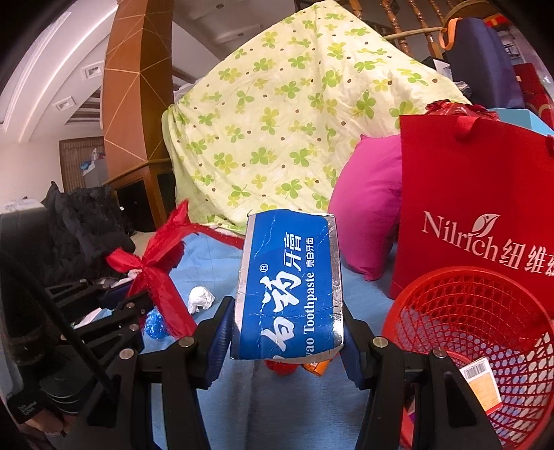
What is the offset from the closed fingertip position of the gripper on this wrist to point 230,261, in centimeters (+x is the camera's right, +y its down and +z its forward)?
(-16.0, 1.9, 53.4)

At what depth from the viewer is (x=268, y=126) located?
95.1 centimetres

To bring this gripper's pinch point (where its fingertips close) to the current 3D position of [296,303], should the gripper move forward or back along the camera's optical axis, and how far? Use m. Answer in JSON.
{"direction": "back", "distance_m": 0.032}

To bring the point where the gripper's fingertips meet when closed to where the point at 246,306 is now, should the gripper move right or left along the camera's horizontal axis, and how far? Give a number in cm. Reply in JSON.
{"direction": "left", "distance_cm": 1.8}

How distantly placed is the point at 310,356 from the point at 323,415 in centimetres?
19.5

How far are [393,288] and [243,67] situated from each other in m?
1.25

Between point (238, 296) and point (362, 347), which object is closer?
point (362, 347)

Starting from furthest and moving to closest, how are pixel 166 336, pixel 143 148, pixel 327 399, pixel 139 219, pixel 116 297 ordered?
pixel 139 219 → pixel 143 148 → pixel 166 336 → pixel 327 399 → pixel 116 297

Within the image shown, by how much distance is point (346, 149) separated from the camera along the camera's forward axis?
0.76m

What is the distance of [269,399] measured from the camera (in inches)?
8.83

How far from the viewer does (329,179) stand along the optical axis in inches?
36.83

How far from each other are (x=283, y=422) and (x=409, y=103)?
29.52 inches

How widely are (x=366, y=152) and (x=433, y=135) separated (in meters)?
0.36

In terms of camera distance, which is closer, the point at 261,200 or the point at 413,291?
the point at 413,291

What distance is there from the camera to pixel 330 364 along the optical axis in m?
0.27

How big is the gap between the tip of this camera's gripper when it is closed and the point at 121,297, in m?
0.14

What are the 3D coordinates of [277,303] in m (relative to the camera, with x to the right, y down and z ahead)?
(-0.001, 0.028, 0.099)

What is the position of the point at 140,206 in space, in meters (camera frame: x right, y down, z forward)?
(-0.804, -0.212, 1.014)

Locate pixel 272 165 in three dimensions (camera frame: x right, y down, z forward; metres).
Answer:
(-0.042, -0.383, 0.999)

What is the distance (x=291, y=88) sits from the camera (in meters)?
0.86

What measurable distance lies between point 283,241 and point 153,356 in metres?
0.09

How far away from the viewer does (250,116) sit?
944 mm

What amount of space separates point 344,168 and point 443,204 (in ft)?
1.46

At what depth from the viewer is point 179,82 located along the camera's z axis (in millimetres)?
2900

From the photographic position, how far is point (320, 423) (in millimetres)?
183

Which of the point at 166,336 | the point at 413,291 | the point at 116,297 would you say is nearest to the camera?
the point at 116,297

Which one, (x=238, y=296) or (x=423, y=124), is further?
(x=423, y=124)
